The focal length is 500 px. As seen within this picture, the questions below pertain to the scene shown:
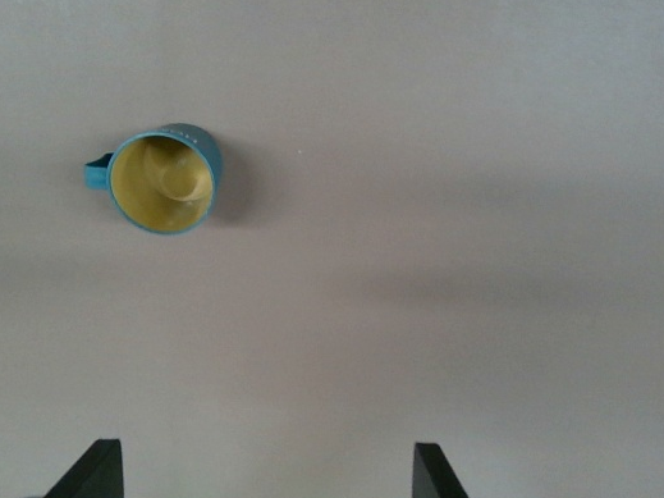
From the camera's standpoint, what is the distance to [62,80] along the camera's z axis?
1.442ft

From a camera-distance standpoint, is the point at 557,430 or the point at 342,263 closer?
the point at 342,263

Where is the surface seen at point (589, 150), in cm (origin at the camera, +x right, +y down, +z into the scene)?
(25.1, -9.6, 50.2)

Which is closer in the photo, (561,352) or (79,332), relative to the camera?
(79,332)

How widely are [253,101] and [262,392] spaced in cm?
32.3

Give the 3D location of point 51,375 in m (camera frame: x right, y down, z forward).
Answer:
(-0.321, 0.145, 0.541)

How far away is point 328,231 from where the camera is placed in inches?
20.03

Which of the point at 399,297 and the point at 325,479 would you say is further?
the point at 325,479

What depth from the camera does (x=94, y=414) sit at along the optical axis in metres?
0.563

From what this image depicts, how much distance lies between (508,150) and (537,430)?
1.171 feet

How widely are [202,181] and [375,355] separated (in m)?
0.270

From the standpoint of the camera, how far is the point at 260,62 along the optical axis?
0.449m

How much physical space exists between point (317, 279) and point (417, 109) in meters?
0.196

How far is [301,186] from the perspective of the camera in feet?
1.611

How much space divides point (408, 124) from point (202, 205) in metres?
0.209

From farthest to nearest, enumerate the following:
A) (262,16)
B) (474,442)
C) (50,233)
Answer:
1. (474,442)
2. (50,233)
3. (262,16)

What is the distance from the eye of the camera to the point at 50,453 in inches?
22.74

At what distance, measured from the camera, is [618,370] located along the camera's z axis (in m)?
0.597

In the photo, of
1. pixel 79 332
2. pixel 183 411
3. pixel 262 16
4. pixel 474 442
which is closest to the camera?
pixel 262 16

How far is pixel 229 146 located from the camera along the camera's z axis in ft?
1.551

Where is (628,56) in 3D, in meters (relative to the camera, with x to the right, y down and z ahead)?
(0.271, -0.175, 0.474)

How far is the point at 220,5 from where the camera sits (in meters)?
0.431

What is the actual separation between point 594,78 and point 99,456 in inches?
20.15
